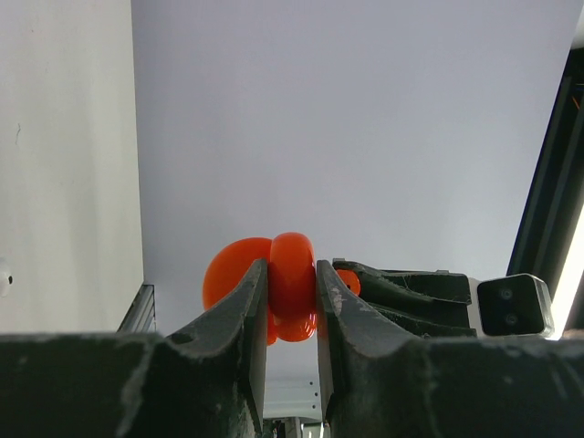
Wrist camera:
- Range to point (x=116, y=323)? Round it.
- 21 in.
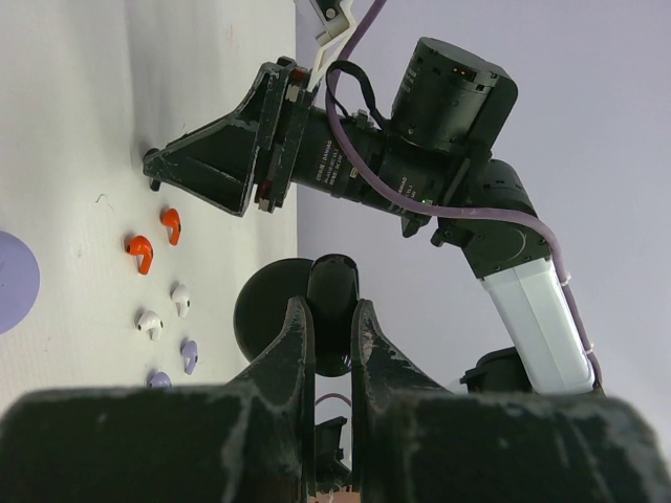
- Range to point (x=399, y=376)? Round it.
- 3 in.
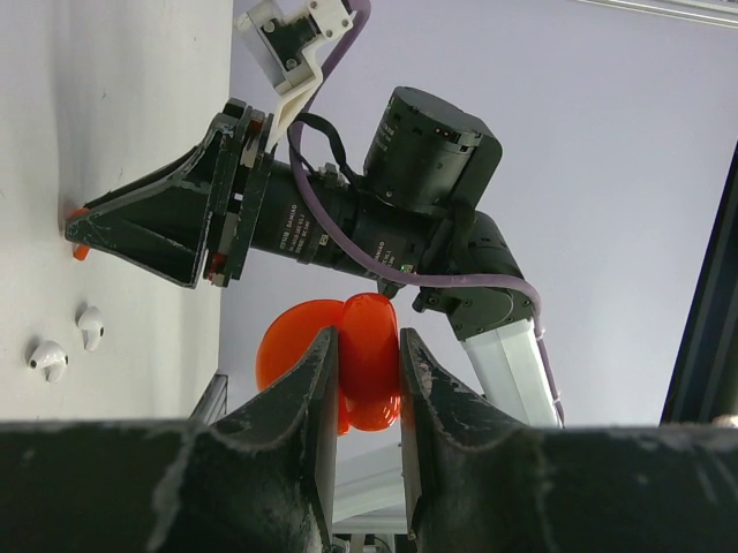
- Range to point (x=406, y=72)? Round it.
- 29 in.
